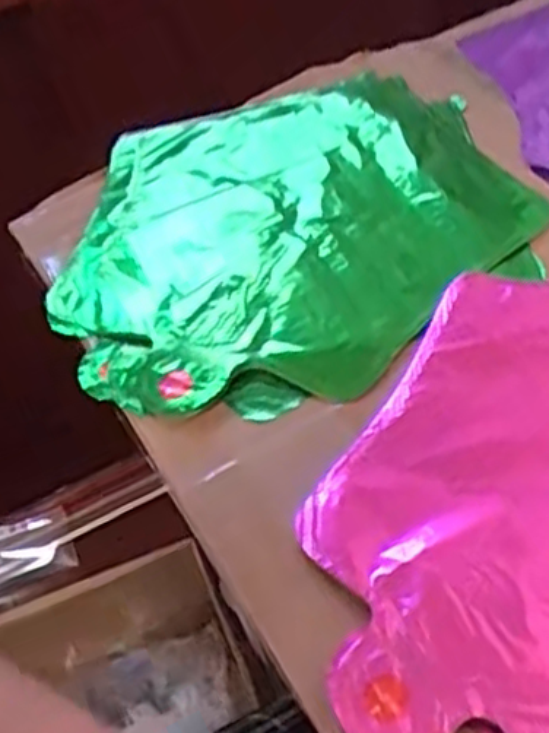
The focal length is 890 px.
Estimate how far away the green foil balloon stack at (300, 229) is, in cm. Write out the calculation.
Edge pixels: (49, 326), (548, 203)
Actual size ≈ 27.7 cm
Size in pixels = √((548 − 49)² + (326 − 203)²) = 514 px
Depth = focal length × actual size ÷ size in pixels = 890 × 27.7 ÷ 514 = 48.0 cm
